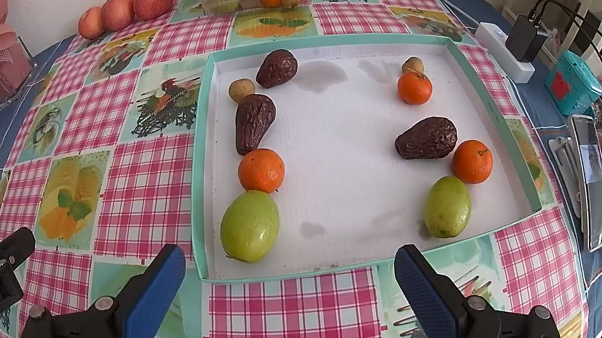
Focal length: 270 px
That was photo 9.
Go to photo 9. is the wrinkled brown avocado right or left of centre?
right

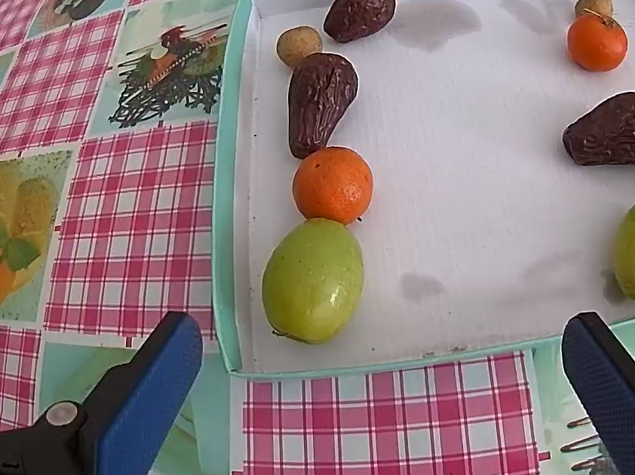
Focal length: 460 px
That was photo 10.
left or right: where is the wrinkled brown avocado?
right

